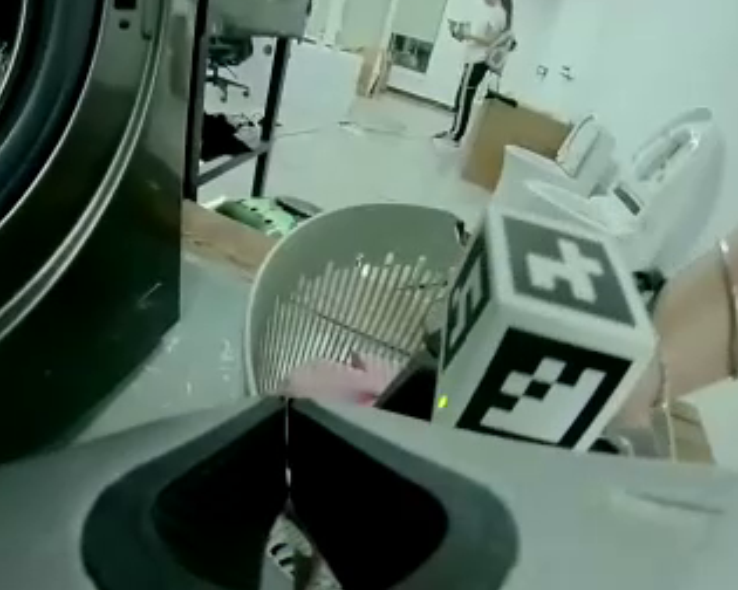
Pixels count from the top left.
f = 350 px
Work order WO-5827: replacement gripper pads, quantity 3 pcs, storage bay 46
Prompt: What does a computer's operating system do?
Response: It manages the computer's hardware and lets other programs run on it.

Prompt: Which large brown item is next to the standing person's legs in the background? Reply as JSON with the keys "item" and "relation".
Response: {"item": "brown cardboard box", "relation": "next to the standing person's legs"}

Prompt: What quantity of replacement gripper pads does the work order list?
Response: The work order lists a quantity of 3 pcs.

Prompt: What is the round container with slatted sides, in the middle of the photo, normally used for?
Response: It is normally used for holding or carrying laundry.

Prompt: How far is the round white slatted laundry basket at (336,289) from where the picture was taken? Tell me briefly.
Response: Maybe 38.0 centimetres.

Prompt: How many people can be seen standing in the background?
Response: One person

